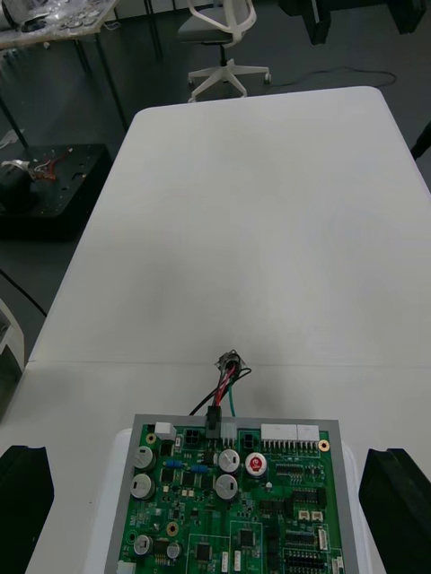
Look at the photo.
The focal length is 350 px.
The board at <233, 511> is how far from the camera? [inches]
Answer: Roughly 11.2 inches from the viewpoint.
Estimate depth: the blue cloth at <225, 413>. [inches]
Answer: No blue cloth in view, so I can't say.
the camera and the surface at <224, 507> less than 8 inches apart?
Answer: no
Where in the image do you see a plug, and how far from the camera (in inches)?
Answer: <214, 421>, 12.5 inches
